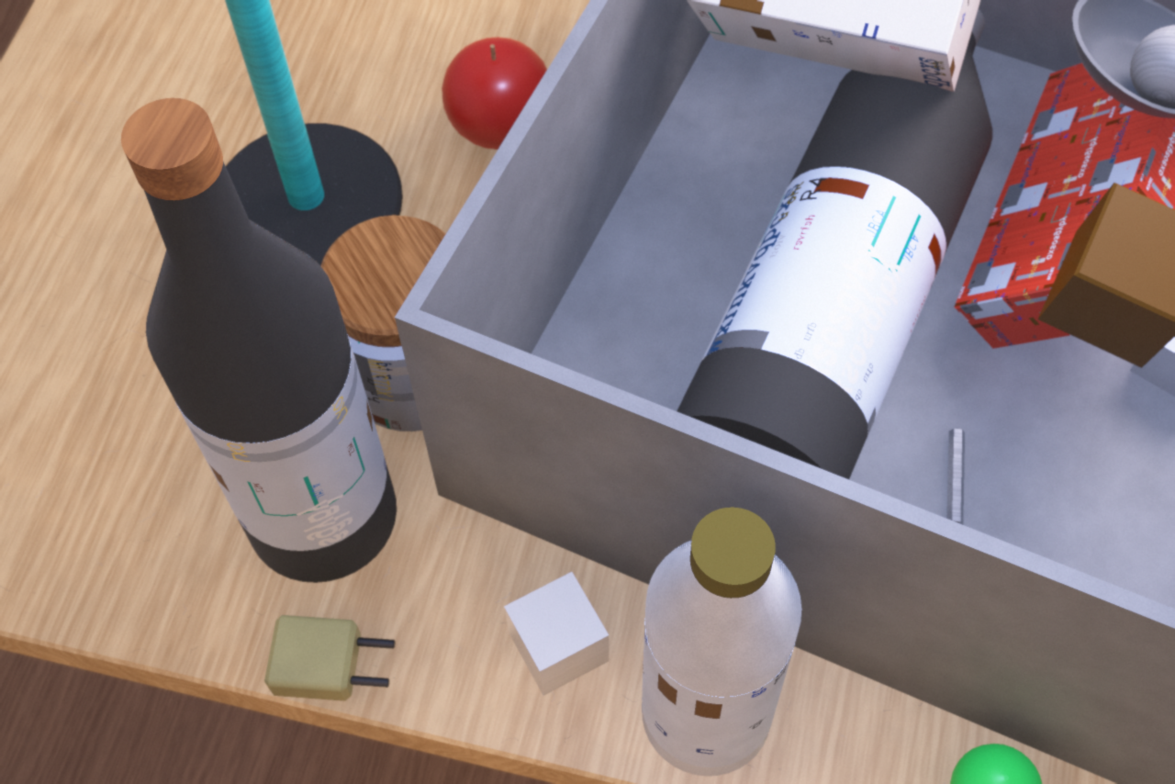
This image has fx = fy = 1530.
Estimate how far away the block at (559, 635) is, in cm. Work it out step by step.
Actual span ≈ 4.6 cm
Edges: (535, 590), (580, 675)
Span in the image = √((580 − 535)² + (675 − 590)²) = 96 px
Depth = focal length × actual span ÷ span in the image = 1530 × 4.6 ÷ 96 = 73.3 cm
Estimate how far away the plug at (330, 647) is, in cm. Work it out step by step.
Actual span ≈ 3.7 cm
Edges: (327, 698), (333, 619)
Span in the image = √((333 − 327)² + (698 − 619)²) = 79 px
Depth = focal length × actual span ÷ span in the image = 1530 × 3.7 ÷ 79 = 71.7 cm
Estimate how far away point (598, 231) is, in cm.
84.3
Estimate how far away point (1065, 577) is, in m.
0.56
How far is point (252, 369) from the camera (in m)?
0.58
